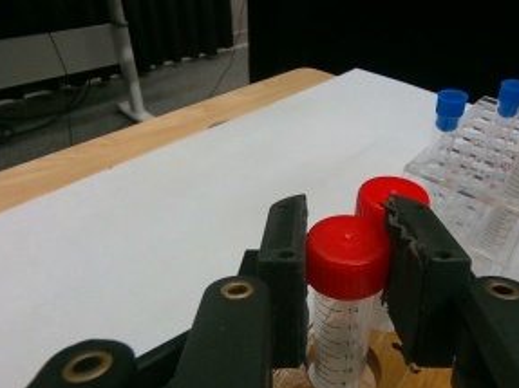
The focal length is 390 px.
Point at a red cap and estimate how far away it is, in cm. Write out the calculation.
Location: (348, 246)
Edge pixels: (347, 215), (347, 300)
Size in pixels = 300 - 215 = 85 px
Physical size ≈ 2.0 cm
Depth = focal length * physical size / size in pixels = 390 * 2.0 / 85 = 9.2 cm
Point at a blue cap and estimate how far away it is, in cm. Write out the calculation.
Location: (451, 98)
Edge pixels: (452, 89), (452, 130)
Size in pixels = 130 - 89 = 41 px
Physical size ≈ 2.3 cm
Depth = focal length * physical size / size in pixels = 390 * 2.3 / 41 = 21.9 cm
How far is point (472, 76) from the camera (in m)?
0.95
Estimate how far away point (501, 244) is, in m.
0.24
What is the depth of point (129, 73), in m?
1.61
